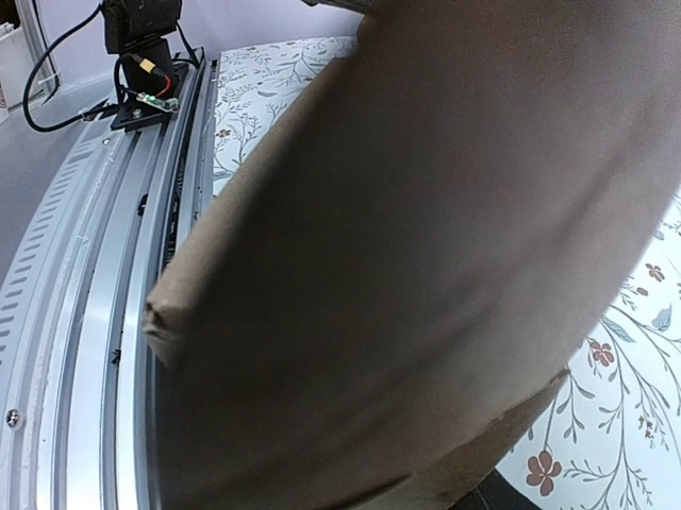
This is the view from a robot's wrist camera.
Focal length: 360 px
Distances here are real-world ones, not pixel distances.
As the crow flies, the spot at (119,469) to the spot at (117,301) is 94 mm.
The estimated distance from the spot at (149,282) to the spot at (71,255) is 73 mm.
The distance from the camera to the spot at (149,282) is 190 mm.
